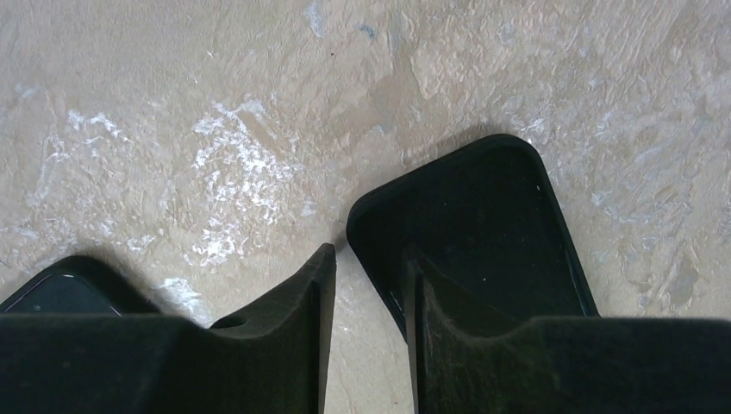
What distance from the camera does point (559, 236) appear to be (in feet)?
0.465

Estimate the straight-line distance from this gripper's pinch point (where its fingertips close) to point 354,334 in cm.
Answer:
4.6

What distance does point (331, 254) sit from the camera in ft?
0.428

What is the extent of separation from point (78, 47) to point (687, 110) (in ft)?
0.709

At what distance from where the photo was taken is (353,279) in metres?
0.161

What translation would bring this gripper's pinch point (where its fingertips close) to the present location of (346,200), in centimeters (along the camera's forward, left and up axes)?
(-0.2, 0.9, 2.0)

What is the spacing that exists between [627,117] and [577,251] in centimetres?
5.5

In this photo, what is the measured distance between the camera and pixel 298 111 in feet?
0.445

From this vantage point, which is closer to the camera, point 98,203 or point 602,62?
point 602,62

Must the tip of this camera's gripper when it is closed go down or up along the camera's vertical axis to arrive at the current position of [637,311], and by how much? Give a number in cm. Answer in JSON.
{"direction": "down", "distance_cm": 2.9}

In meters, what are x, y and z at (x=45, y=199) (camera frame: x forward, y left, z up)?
(0.150, 0.132, 0.005)

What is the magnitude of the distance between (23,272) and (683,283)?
0.287 m

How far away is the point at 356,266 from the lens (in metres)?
0.158

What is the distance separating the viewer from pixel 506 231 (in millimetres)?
141

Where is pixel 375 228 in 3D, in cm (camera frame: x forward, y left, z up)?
(14.5, -0.1, -0.6)

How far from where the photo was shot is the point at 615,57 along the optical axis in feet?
0.416

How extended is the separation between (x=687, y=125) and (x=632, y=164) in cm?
2.2

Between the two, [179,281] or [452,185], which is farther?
[179,281]

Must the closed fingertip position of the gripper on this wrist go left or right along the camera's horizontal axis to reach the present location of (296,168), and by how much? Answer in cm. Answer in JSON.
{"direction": "left", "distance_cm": 2.8}

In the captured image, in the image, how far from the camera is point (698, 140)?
13.6 cm

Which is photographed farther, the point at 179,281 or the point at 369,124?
the point at 179,281

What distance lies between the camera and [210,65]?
130 mm

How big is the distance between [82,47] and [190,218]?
0.228 ft

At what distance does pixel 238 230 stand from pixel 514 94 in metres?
0.118

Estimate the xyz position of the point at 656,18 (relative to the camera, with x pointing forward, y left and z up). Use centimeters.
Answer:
(12.2, -9.4, 6.4)
